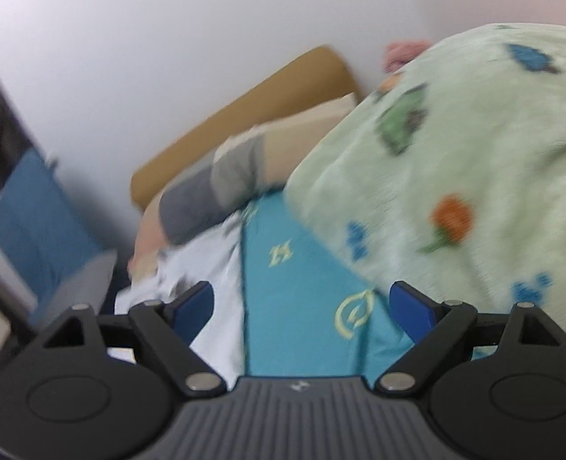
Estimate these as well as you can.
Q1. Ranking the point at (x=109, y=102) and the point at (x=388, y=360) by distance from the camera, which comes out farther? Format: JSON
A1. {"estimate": "point at (x=109, y=102)"}

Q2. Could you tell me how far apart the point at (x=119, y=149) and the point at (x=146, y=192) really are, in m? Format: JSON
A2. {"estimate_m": 0.251}

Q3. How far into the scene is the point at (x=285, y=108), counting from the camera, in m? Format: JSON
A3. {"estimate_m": 0.956}

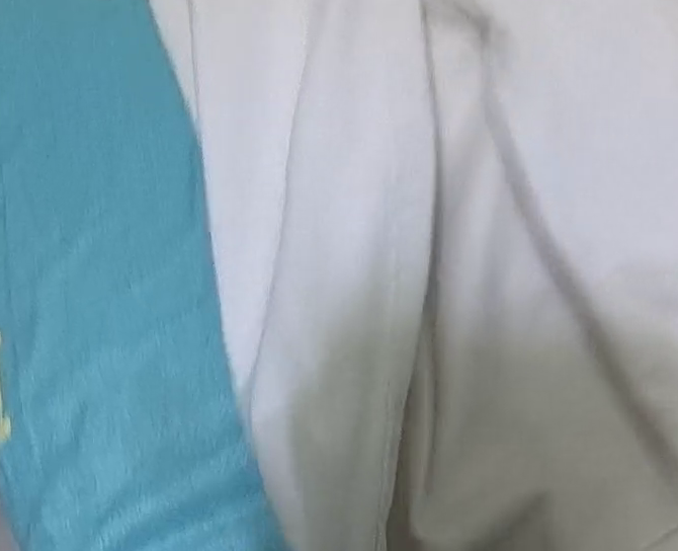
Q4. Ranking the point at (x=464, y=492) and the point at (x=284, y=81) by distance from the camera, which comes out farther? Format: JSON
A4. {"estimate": "point at (x=284, y=81)"}

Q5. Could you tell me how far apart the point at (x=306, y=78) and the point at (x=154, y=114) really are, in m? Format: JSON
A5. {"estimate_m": 0.068}

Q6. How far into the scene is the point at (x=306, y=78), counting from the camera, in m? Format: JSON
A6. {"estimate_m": 0.252}

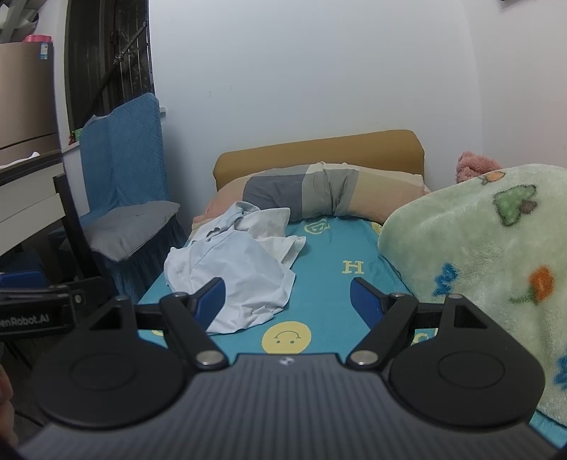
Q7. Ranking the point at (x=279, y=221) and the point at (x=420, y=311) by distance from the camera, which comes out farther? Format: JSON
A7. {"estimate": "point at (x=279, y=221)"}

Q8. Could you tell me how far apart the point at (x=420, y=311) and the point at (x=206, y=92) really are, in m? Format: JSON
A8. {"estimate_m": 1.220}

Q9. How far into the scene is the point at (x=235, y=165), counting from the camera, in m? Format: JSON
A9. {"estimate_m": 1.004}

